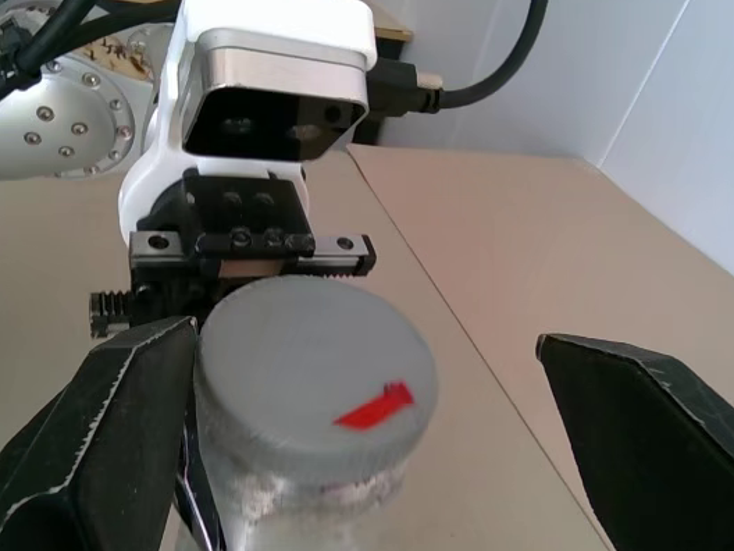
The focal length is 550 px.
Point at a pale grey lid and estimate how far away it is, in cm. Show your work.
Location: (300, 351)
Edges: (198, 362), (435, 399)
Span in the image = sqrt((435 - 198)^2 + (399 - 362)^2) = 240 px
Real span ≈ 4.5 cm
Distance from the camera = focal length * real span / span in the image = 550 * 4.5 / 240 = 10.3 cm
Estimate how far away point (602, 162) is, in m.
0.836
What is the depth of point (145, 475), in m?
0.073
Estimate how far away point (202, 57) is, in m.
0.119
